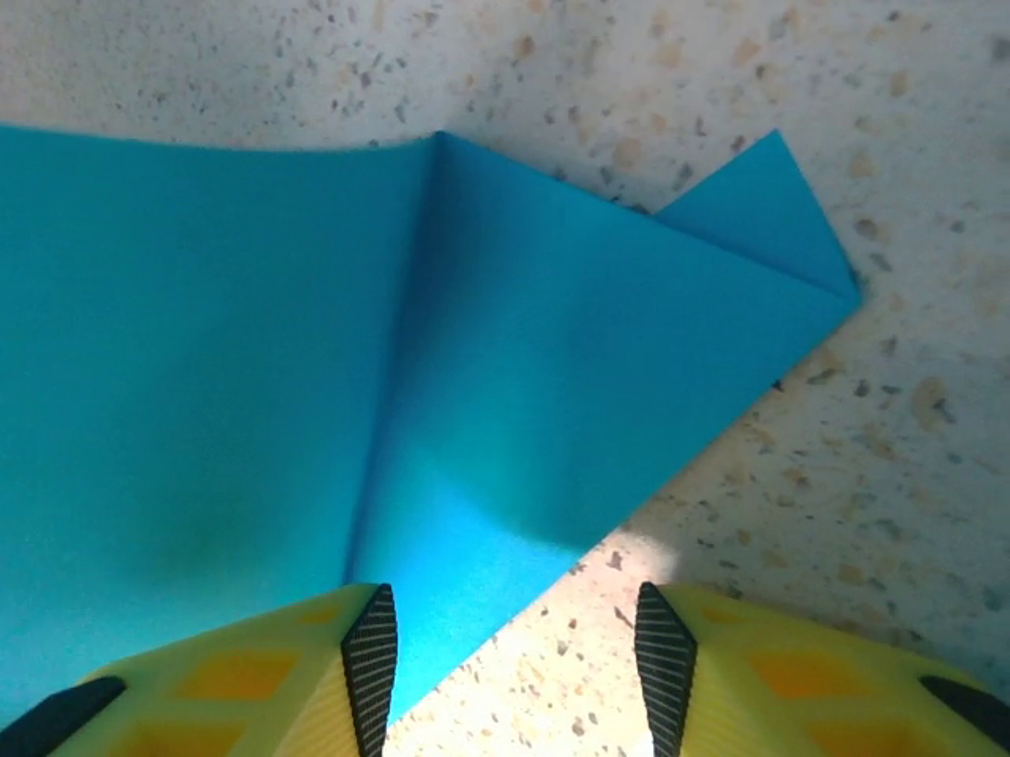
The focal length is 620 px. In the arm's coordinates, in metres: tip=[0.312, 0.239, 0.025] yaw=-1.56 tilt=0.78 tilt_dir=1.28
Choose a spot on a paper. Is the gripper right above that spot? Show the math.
Paper: at (412, 366)
Spot straight below the gripper: (583, 570)
Gap right in the image ≈ -0.037 m
Gap up in the image ≈ 0.031 m
Image right, in the arm's axes = (cos(yaw), sin(yaw)) = (cos(-1.56), sin(-1.56)) = (0.011, -1.000)
Image up, in the arm's axes = (-sin(yaw), cos(yaw)) = (1.000, 0.011)
Move = gap right × image right + gap up × image up = -0.037 × (0.011, -1.000) + 0.031 × (1.000, 0.011) = (0.031, 0.037) m
Target = tip + move = (0.312, 0.239) + (0.031, 0.037) = (0.343, 0.276) m
Distance to move = √(0.031² + 0.037²) = 0.048 m
Lined up (within 0.02 m)? 0.048 ≥ 0.02, so no
